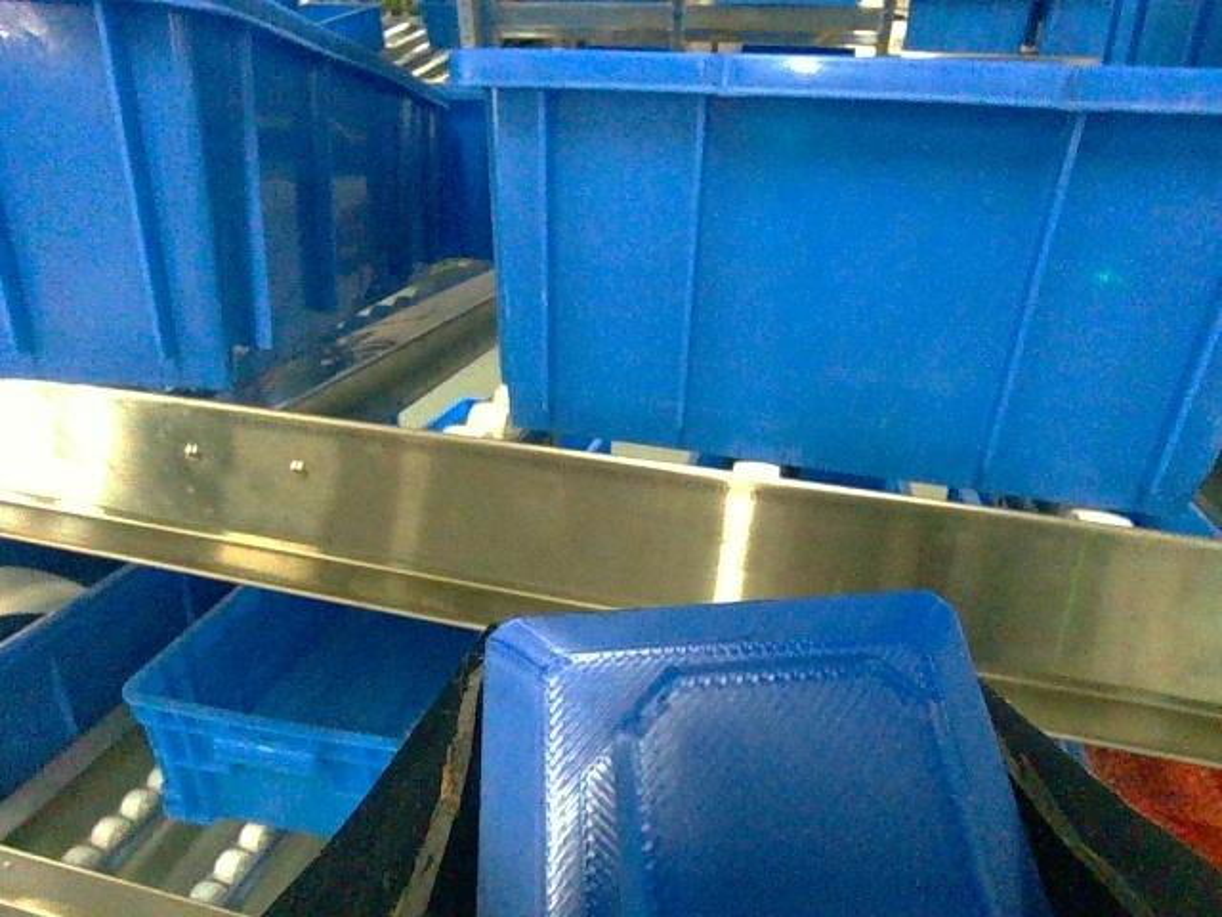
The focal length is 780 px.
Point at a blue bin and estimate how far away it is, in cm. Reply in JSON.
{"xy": [940, 272], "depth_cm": 31.0}
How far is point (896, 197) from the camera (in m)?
0.302
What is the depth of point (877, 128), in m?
0.293
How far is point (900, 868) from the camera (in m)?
0.062
